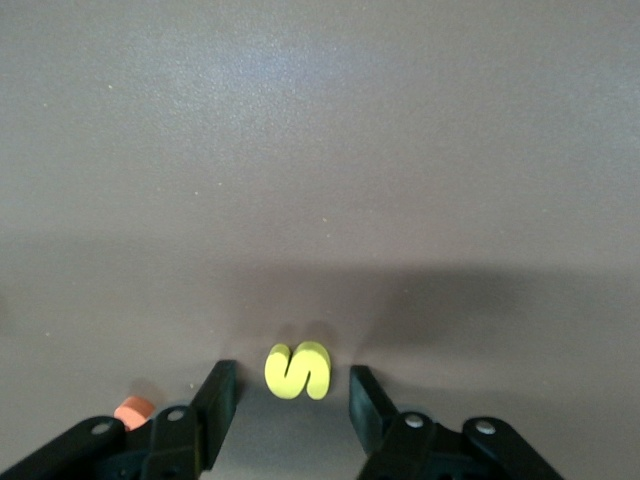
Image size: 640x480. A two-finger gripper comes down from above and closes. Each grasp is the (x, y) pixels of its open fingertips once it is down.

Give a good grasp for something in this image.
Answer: [[240, 364], [357, 368]]

